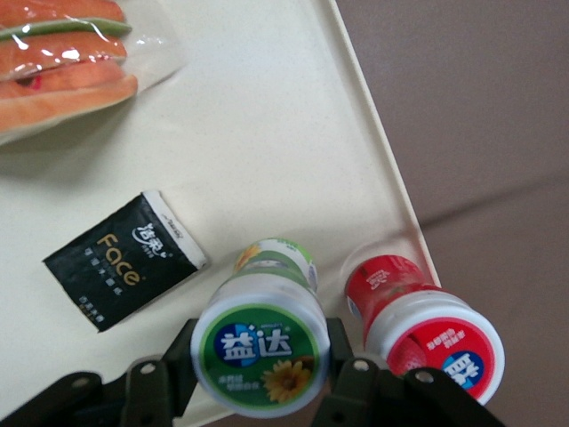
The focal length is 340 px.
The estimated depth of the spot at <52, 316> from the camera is 23 cm.
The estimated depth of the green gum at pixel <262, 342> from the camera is 13 cm.
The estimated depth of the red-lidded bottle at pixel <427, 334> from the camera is 14 cm.
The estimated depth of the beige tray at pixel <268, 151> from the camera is 21 cm.
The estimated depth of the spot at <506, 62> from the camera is 20 cm.
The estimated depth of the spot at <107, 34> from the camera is 18 cm.
